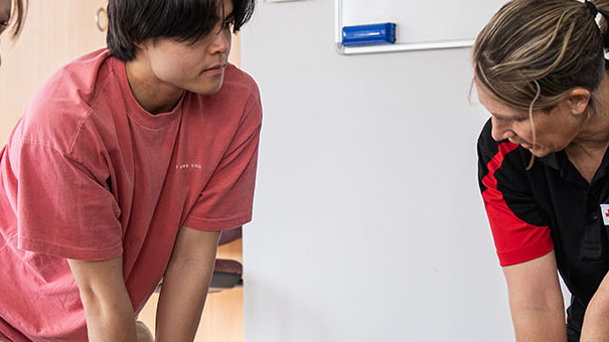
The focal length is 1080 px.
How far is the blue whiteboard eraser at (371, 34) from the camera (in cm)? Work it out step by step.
Edges: (341, 37), (395, 33)
Actual size ≈ 14.1 cm
Size in the image = sqrt((395 - 341)^2 + (37 - 33)^2) = 54 px
Distance from the camera = focal length * actual size / size in the image = 1080 * 14.1 / 54 = 282.0 cm
